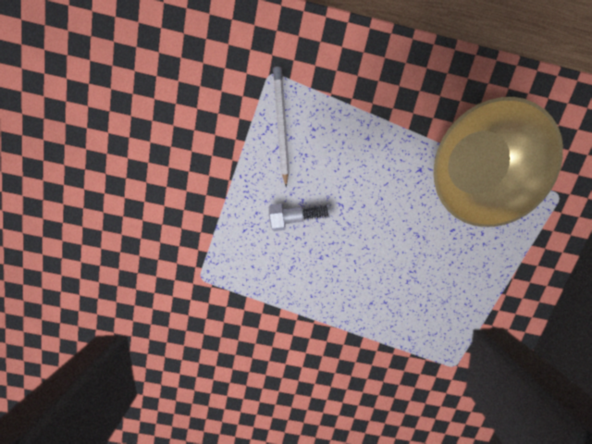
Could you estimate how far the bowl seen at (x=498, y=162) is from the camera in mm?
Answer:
317
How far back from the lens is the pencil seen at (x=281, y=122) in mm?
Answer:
302
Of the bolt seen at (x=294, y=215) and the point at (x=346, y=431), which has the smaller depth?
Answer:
bolt seen at (x=294, y=215)
